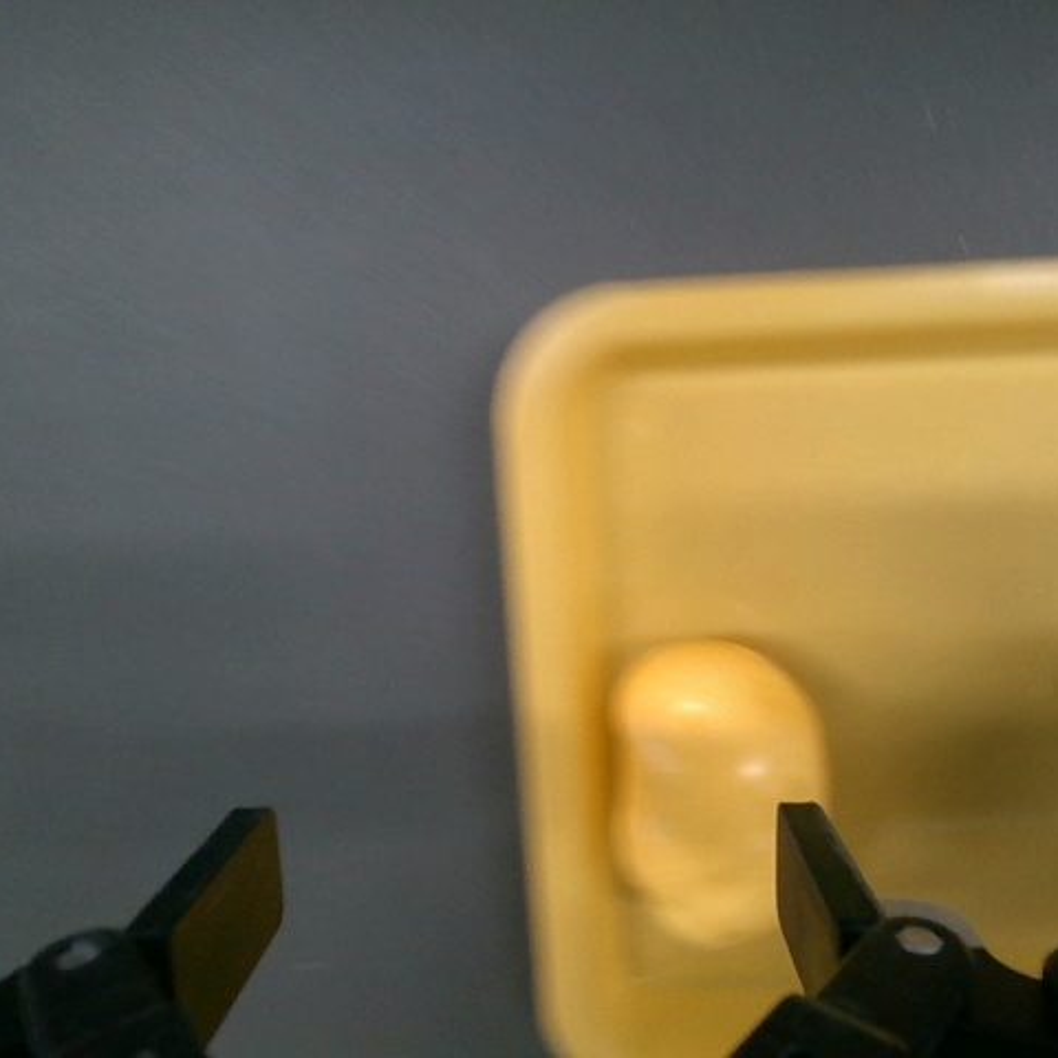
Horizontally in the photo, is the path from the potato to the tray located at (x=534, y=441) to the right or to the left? Left
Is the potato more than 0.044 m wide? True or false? True
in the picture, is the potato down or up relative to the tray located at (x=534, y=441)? Down
